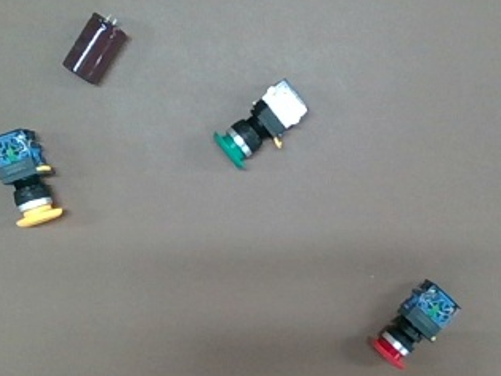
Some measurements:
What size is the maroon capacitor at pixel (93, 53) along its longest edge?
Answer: About 55 mm
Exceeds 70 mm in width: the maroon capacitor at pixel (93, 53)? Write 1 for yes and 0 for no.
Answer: 0
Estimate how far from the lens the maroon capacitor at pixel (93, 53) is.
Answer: About 504 mm
